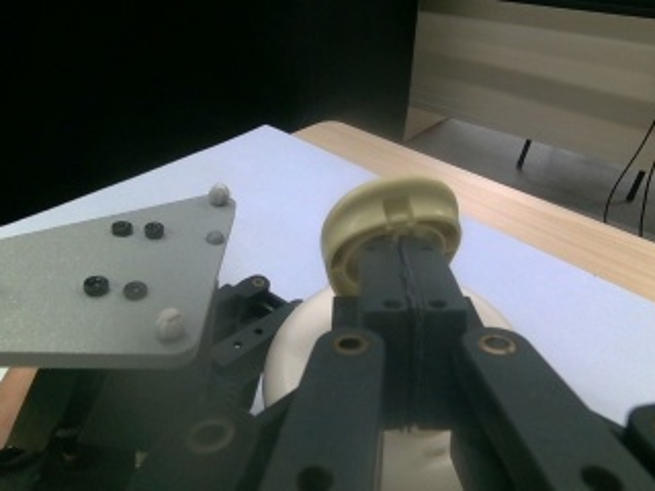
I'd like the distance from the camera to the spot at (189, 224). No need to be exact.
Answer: about 0.11 m
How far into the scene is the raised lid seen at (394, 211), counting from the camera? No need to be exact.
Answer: about 0.11 m
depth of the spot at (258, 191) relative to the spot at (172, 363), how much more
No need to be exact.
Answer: about 0.35 m
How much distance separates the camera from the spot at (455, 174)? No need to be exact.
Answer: about 0.47 m
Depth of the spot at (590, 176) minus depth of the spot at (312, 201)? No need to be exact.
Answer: about 1.21 m
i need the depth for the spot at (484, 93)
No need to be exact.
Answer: about 1.44 m
